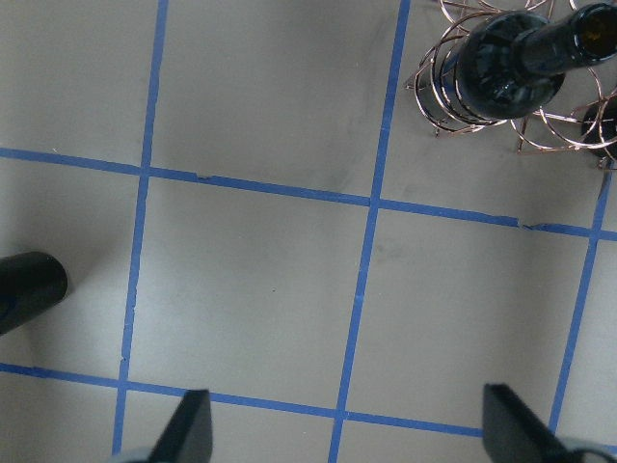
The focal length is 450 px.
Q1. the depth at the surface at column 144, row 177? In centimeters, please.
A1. I'd say 47.0 cm.

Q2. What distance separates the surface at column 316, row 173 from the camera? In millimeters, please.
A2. Estimated at 468 mm.

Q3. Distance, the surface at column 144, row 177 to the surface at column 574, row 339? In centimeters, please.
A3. It comes to 49.6 cm.

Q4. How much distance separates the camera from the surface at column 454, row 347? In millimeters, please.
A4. About 489 mm from the camera.

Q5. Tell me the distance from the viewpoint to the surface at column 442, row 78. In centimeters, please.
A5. The surface at column 442, row 78 sits about 34.7 cm away.

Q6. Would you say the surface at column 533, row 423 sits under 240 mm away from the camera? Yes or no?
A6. yes

